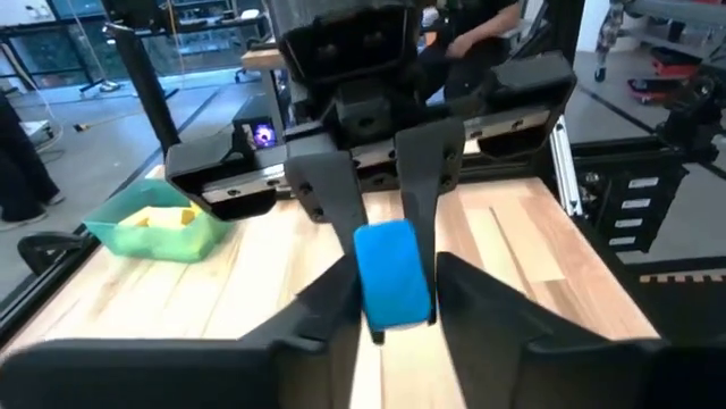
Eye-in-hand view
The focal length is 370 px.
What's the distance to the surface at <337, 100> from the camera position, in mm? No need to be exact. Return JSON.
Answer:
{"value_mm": 160}
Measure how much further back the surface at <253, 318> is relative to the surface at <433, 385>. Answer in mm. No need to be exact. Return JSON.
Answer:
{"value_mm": 90}
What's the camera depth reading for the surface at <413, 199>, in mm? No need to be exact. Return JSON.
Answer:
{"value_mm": 152}
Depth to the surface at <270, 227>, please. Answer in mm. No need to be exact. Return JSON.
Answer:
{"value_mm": 580}
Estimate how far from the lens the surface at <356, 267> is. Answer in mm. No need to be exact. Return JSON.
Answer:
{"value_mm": 93}
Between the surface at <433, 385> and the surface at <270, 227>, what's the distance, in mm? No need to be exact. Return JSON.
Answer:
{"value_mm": 349}
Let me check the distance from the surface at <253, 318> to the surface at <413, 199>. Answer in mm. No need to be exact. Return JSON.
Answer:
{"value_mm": 342}
